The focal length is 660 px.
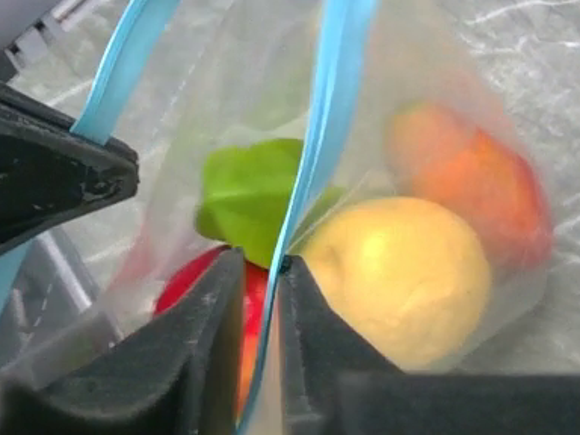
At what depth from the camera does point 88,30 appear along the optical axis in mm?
513

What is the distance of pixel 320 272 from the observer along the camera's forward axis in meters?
0.249

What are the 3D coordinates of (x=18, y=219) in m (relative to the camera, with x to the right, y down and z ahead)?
(-0.079, 0.001, 0.189)

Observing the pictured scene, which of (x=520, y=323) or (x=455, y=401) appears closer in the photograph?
(x=455, y=401)

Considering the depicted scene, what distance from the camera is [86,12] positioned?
0.544 m

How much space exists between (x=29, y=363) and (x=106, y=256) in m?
0.109

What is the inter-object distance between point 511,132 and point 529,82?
0.045 m

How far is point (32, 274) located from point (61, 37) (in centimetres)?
20.8

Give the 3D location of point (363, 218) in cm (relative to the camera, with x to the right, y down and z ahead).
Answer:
(2.8, 0.0, 25.2)

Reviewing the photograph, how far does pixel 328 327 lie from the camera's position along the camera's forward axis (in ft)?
0.324

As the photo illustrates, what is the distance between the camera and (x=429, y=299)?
0.789 feet

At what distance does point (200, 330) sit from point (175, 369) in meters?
0.016

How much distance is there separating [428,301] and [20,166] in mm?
146

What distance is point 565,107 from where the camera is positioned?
0.391 meters

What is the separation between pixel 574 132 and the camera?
0.386 metres

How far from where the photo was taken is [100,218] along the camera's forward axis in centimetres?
46.4

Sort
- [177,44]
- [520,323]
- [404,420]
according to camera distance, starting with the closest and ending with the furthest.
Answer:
[404,420]
[520,323]
[177,44]

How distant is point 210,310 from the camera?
0.107 metres

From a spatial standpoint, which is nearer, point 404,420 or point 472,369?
point 404,420

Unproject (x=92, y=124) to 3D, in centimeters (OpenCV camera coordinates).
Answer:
(-5.8, -2.8, 19.2)

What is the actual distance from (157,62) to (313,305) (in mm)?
412

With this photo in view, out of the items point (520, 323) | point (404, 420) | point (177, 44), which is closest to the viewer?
point (404, 420)
